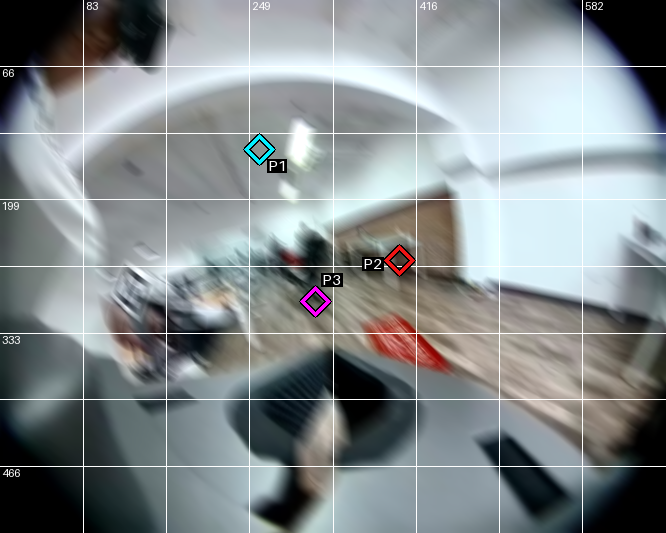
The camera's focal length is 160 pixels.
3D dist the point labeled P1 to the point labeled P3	3.46m
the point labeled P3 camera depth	2.61m
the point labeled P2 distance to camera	3.15m
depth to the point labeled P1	2.80m
